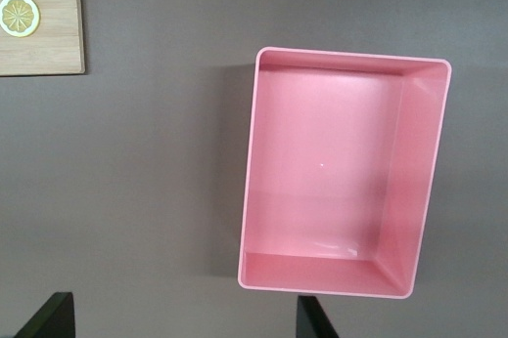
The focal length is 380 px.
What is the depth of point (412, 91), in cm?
54.7
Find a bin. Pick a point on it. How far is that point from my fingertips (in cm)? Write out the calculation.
Where the fingertips would meet: pixel (189, 302), depth ≈ 16.4 cm
Bin: pixel (419, 174), depth ≈ 51.3 cm
Forward = object depth − fingertip depth = 51.3 − 16.4 = 34.9 cm
Right of the fingertips ≈ 29.1 cm
Down from the fingertips ≈ -4.7 cm
Distance = √(forward² + right² + down²) = √(34.9² + 29.1² + (-4.7)²) = 45.7 cm
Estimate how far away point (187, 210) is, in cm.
60.8
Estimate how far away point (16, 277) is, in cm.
63.4
